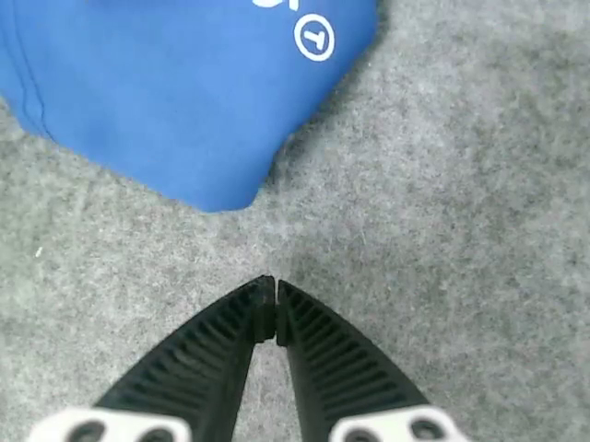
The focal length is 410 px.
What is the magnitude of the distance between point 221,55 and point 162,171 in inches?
1.60

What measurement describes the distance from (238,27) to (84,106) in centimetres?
5.7

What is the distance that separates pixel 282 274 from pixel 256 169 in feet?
0.118

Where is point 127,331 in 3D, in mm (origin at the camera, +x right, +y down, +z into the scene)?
(-60, 38, 142)

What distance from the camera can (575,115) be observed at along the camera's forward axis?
137mm

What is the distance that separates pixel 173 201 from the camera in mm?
145

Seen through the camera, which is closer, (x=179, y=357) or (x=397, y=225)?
(x=179, y=357)

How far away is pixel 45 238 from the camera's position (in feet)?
0.484

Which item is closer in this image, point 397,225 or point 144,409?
point 144,409

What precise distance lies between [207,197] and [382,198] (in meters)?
0.057

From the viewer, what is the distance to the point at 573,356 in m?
0.129

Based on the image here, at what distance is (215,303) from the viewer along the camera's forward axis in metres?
0.112

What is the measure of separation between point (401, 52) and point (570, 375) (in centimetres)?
11.8

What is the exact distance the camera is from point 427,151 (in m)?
0.140

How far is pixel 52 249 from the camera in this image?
0.147 m

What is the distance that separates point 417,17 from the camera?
0.145 meters

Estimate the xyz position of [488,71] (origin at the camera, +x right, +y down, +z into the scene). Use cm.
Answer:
(6.2, -5.1, 14.1)

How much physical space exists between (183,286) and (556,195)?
0.126 m

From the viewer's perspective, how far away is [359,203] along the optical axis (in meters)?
0.139

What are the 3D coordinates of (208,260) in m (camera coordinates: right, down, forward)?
(-0.032, 0.013, 0.142)

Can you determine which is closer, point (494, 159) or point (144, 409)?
point (144, 409)
